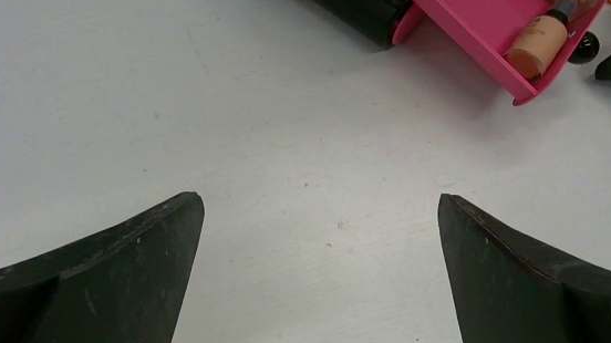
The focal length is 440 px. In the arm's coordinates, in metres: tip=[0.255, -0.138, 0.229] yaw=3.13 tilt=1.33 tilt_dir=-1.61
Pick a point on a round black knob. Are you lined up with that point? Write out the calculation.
Round black knob: at (587, 51)
Where the gripper would land if lowered vertically: (299, 291)
Error right in the image ≈ 0.244 m
Error up in the image ≈ 0.199 m
Image right, in the arm's axes = (cos(yaw), sin(yaw)) = (cos(3.13), sin(3.13)) = (-1.000, 0.012)
Image up, in the arm's axes = (-sin(yaw), cos(yaw)) = (-0.012, -1.000)
Move = error right × image right + error up × image up = 0.244 × (-1.000, 0.012) + 0.199 × (-0.012, -1.000) = (-0.246, -0.196) m
Goal = tip + move = (0.255, -0.138) + (-0.246, -0.196) = (0.009, -0.334) m
Distance to move = √((-0.246)² + (-0.196)²) = 0.315 m
Lined up (within 0.02 m)? 0.315 ≥ 0.02, so no
